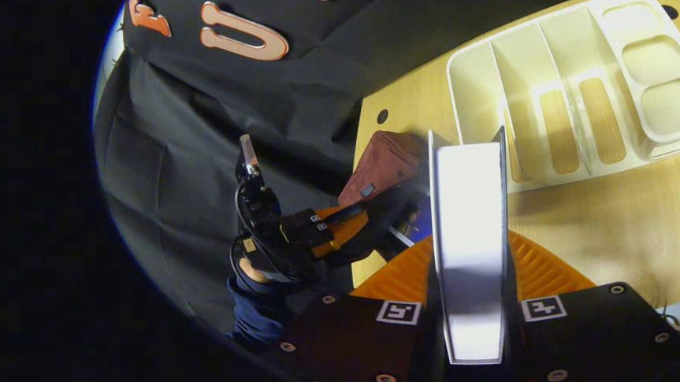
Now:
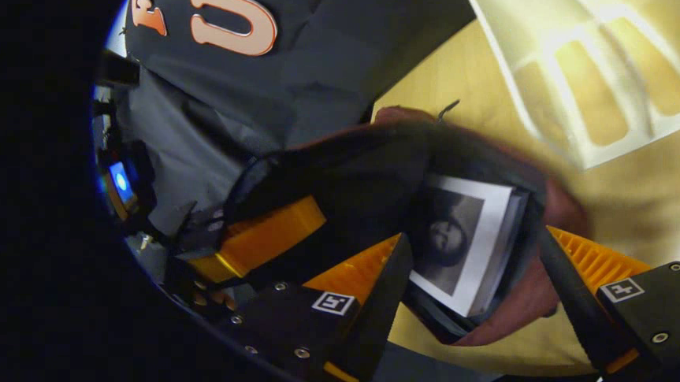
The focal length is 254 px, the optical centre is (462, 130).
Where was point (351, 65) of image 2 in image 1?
[348, 75]
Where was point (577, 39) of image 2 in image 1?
[520, 100]
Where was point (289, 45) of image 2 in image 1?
[297, 57]
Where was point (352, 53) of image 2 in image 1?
[351, 68]
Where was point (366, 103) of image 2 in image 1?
[356, 99]
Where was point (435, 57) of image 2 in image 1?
[418, 76]
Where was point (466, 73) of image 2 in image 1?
[441, 99]
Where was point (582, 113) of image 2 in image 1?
[509, 154]
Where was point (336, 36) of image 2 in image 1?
[340, 57]
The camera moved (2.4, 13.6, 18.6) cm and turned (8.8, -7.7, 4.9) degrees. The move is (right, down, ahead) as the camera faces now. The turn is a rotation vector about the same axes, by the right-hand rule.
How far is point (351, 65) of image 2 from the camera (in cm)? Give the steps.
Match in image 1: (348, 75)
Lens distortion: too large to triangulate
Depth by eye ≈ 58.3 cm
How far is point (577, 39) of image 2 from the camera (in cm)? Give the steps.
Match in image 1: (520, 100)
Lens distortion: too large to triangulate
Depth by eye ≈ 30.6 cm
